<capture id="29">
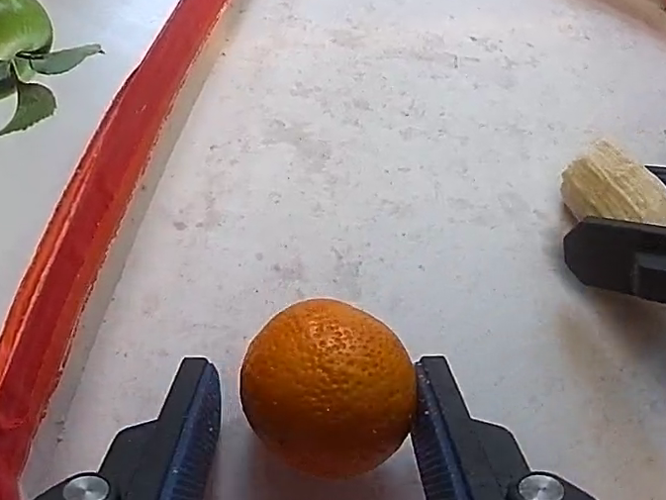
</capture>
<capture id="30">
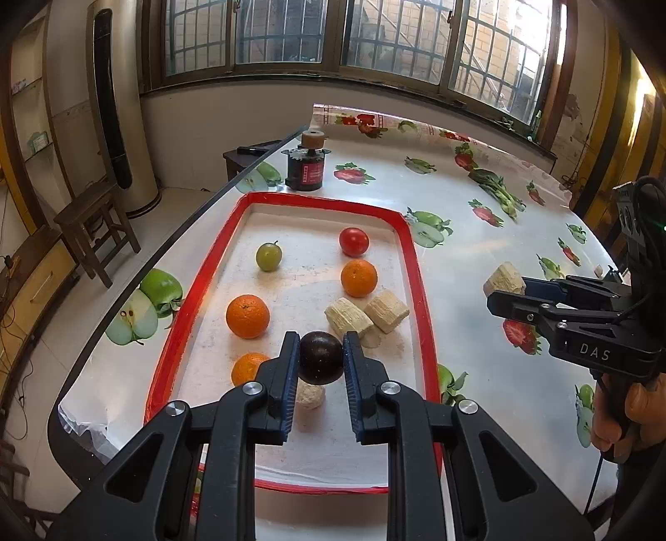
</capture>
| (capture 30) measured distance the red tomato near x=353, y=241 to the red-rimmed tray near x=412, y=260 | 7 cm |
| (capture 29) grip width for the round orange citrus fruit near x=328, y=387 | 4 cm |
